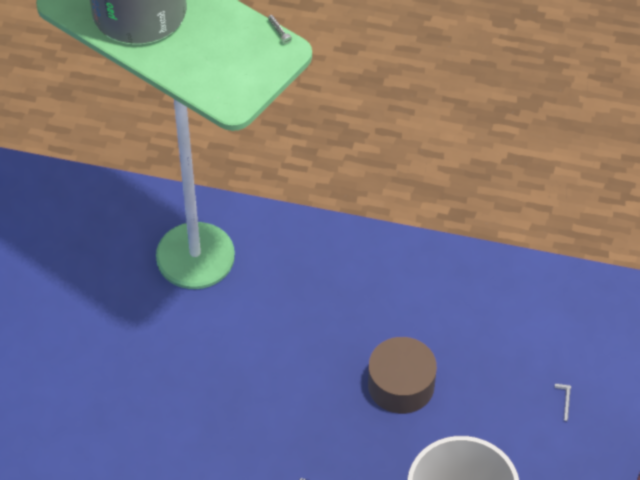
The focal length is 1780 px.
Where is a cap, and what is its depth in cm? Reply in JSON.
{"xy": [402, 375], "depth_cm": 136.5}
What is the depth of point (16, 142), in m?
2.387
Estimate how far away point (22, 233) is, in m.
1.477
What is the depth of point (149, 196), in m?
1.499
